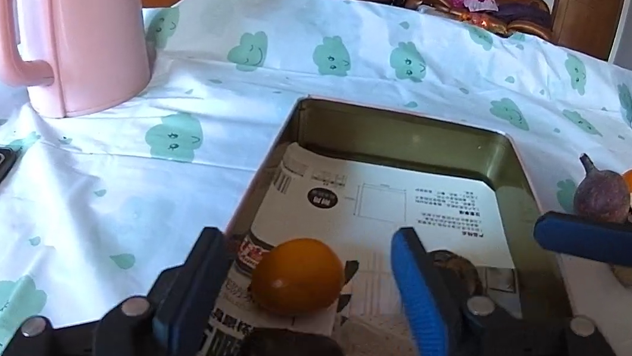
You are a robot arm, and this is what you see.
Identify whichever of the dark fruit at (600, 194) and the small orange fruit at (299, 277) lies farther from the camera.
1. the dark fruit 2. the small orange fruit
Answer: 1.
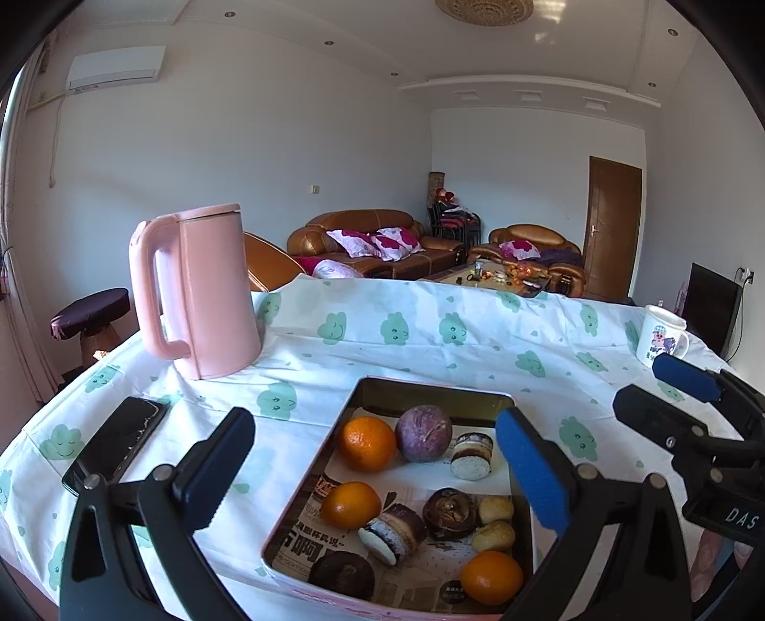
Identify whichever of the purple fruit at (423, 428) and the pink kettle lies farther from the camera.
1. the pink kettle 2. the purple fruit
Answer: 1.
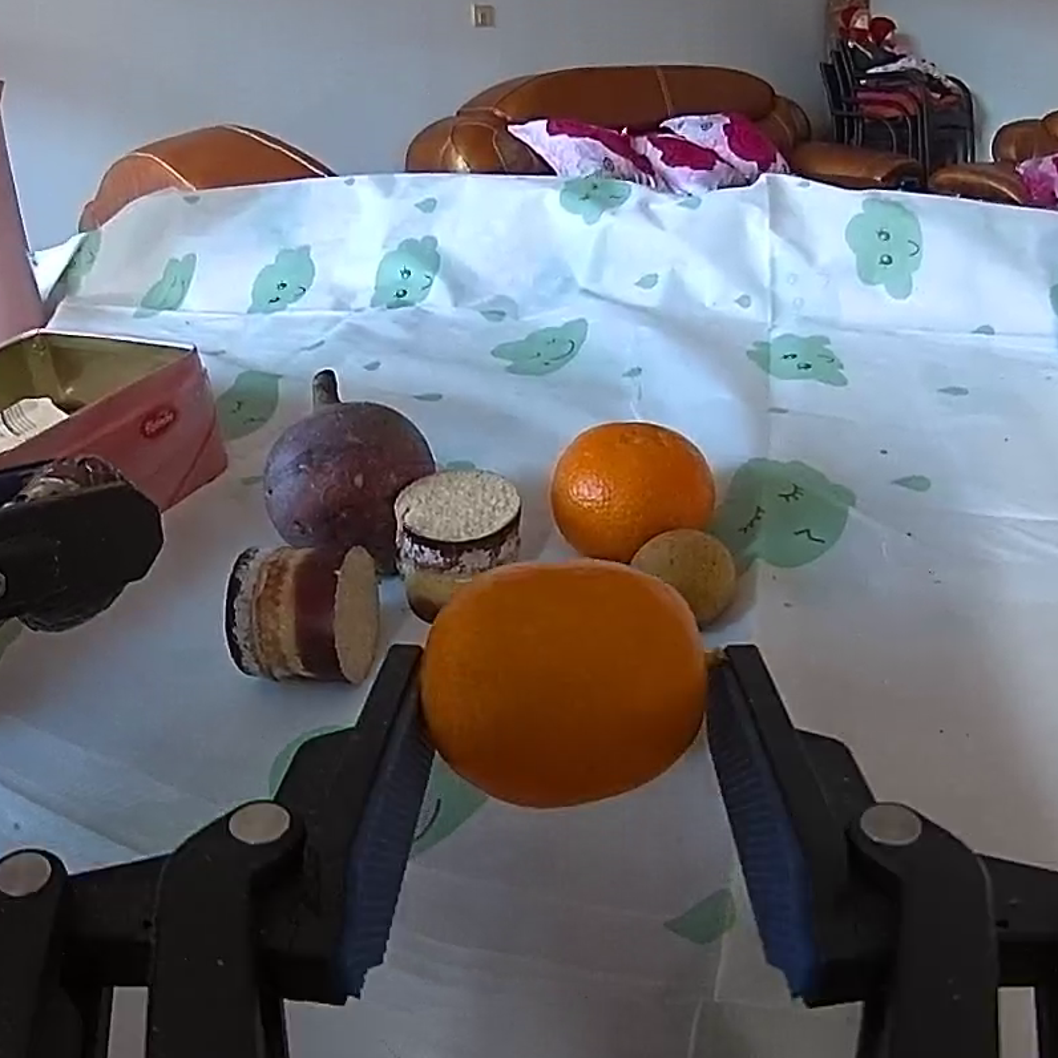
Identify whichever of the orange at (560, 683) and the small brown round fruit at (686, 558) lies farther from the camera.
1. the small brown round fruit 2. the orange
Answer: 1.
